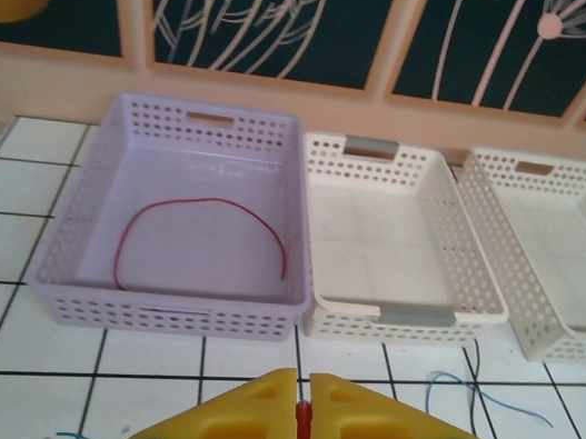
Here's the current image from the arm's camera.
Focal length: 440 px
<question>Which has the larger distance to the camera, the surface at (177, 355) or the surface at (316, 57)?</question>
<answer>the surface at (316, 57)</answer>
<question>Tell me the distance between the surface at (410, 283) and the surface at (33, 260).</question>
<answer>42.0 cm</answer>
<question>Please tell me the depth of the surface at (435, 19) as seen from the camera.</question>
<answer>60.5 cm</answer>
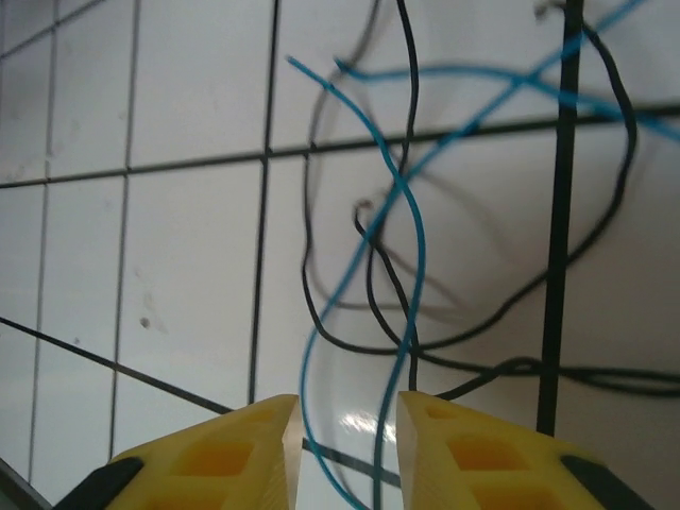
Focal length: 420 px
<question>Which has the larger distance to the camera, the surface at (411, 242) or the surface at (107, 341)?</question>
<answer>the surface at (107, 341)</answer>
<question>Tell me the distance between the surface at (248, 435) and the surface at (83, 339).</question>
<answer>20.9 cm</answer>
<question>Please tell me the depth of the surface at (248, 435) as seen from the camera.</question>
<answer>7.1 cm</answer>
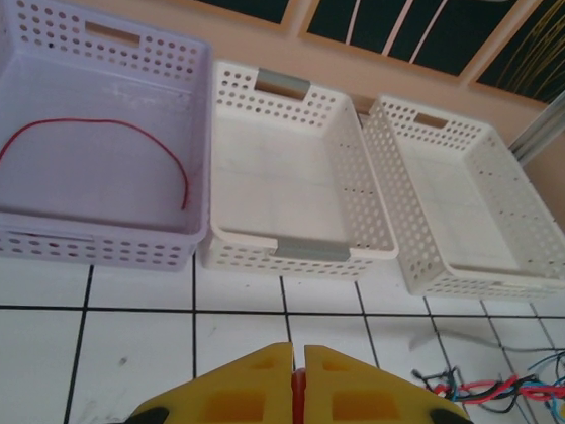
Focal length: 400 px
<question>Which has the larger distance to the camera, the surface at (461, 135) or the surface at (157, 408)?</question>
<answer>the surface at (461, 135)</answer>
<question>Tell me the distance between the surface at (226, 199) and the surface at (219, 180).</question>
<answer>3.1 cm</answer>
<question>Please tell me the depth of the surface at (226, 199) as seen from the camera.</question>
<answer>50.2 cm</answer>
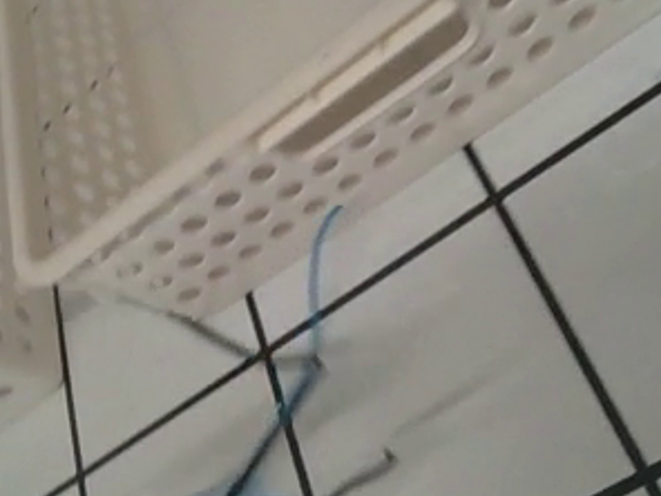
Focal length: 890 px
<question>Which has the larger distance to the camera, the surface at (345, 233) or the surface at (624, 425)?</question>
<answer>the surface at (345, 233)</answer>
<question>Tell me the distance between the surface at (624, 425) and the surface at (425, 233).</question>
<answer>9.3 cm</answer>
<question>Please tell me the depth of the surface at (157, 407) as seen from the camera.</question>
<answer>34.3 cm</answer>
